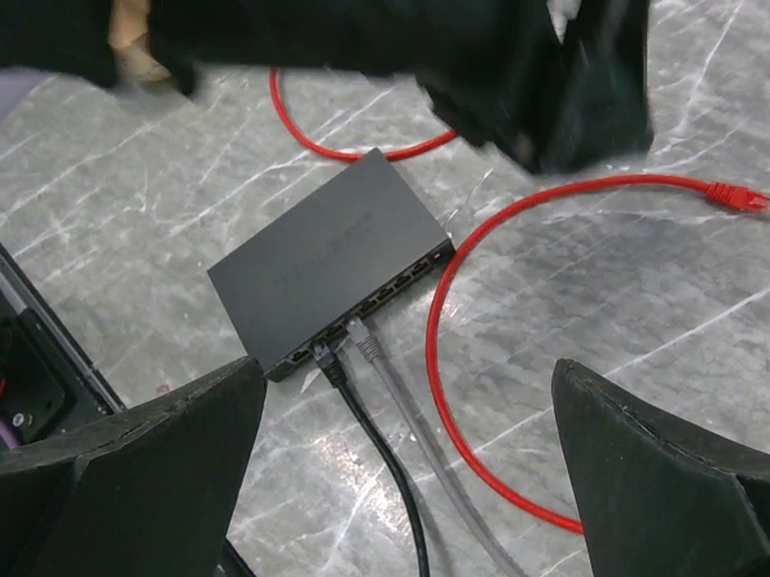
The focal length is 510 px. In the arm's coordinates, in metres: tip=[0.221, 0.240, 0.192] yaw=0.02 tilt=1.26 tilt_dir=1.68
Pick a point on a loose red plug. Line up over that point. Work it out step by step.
Loose red plug: pixel (738, 197)
Where the gripper would land: (497, 441)
Gap right in the picture ≈ 0.161 m
Gap up in the picture ≈ 0.146 m
Picture right, in the arm's axes = (cos(yaw), sin(yaw)) = (cos(0.02), sin(0.02)) = (1.000, 0.020)
Picture up, in the arm's axes = (-sin(yaw), cos(yaw)) = (-0.020, 1.000)
Move = gap right × picture right + gap up × picture up = 0.161 × (1.000, 0.020) + 0.146 × (-0.020, 1.000) = (0.158, 0.149) m
Goal = tip + move = (0.221, 0.240) + (0.158, 0.149) = (0.379, 0.389) m
Distance to move = √(0.158² + 0.149²) = 0.217 m
Lined up before moving (within 0.02 m)? 0.217 ≥ 0.02, so no
